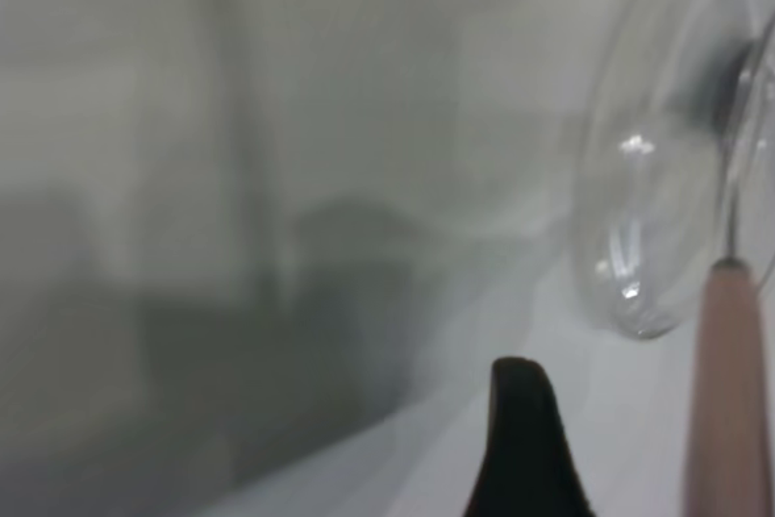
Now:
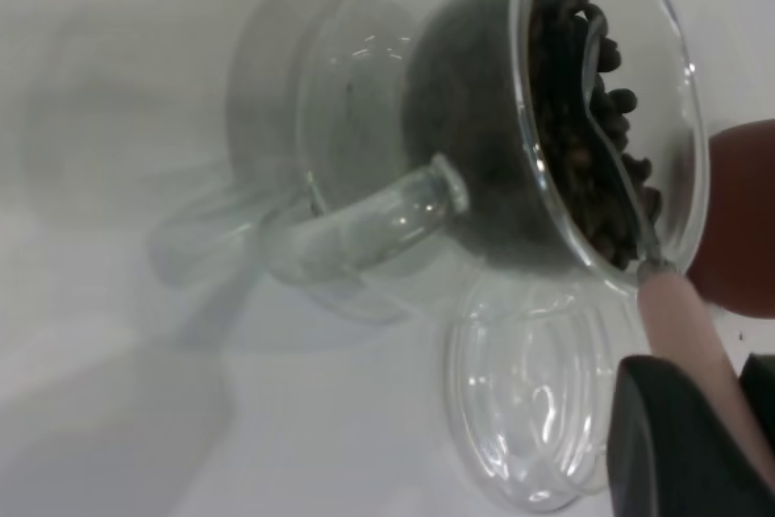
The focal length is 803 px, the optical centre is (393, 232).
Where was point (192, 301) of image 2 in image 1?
out of view
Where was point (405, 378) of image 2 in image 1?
[540, 12]
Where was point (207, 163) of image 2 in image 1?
out of view
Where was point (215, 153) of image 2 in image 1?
out of view
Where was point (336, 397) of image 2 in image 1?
out of view
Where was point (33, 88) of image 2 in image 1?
out of view
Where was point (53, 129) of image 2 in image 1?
out of view
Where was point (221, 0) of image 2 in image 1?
out of view
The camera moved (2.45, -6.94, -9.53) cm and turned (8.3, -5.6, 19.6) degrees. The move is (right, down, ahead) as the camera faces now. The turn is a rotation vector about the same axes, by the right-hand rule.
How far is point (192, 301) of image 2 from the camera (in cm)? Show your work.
Same point in image 1: out of view, so can't triangulate
Estimated depth ≈ 18.9 cm
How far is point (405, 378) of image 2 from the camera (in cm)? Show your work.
Same point in image 1: (540, 12)
Lens distortion: small
Corrected for the turn = (540, 12) rotated by (-8.3, 5.6, -19.6) degrees = (553, 79)
Parallax in y = 79 - 378 = -299 px
Pixels from centre = 79 - 232 = -153 px
Depth = (focal length * move down - pixels from centre * move ahead) / parallax = (803 * (-6.94) - (-153) * (-9.53)) / (-299) = (-5572.82 - 1458.09) / (-299) = -7030.91 / (-299) = 23.5 cm
